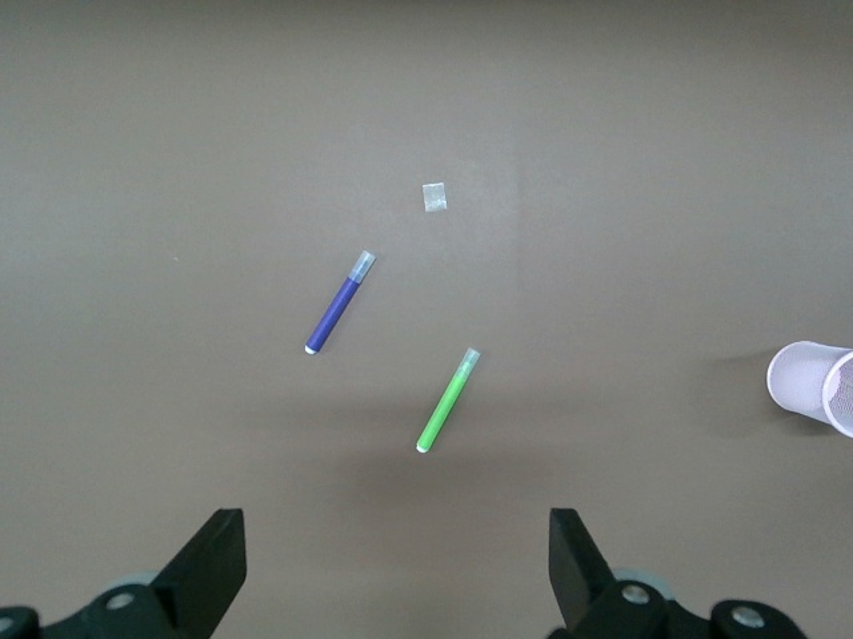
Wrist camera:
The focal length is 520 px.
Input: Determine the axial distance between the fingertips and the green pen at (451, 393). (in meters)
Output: ~0.413 metres
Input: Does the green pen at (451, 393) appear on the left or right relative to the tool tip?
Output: right
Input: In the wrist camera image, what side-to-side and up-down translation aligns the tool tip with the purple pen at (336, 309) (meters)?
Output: left: 0.096 metres, then up: 0.043 metres
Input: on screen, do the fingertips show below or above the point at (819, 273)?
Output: below
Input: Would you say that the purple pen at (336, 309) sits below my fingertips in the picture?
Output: no
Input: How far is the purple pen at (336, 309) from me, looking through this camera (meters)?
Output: ~0.579 metres
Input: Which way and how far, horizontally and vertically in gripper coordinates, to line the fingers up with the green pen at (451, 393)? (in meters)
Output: right: 0.032 metres, then down: 0.050 metres
